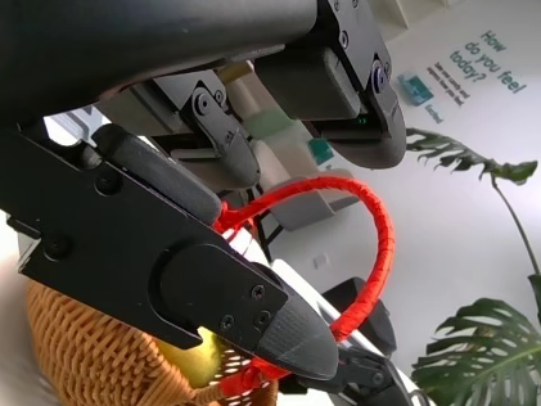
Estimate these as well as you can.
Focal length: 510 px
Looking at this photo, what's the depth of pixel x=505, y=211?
272.8 cm

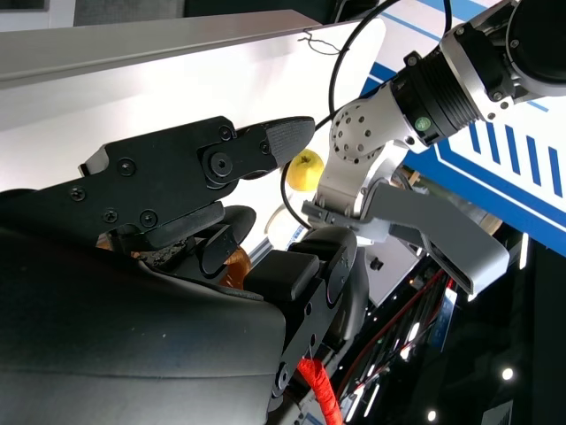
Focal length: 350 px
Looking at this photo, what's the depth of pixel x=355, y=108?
29.4 cm

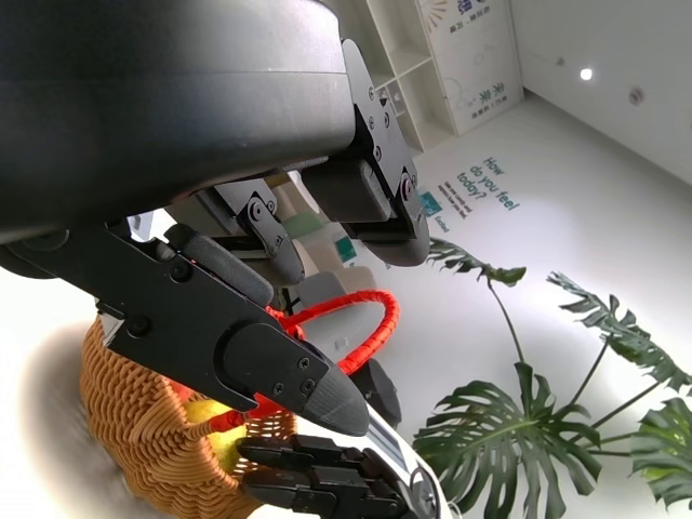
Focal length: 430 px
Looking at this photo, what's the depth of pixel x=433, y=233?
347.6 cm

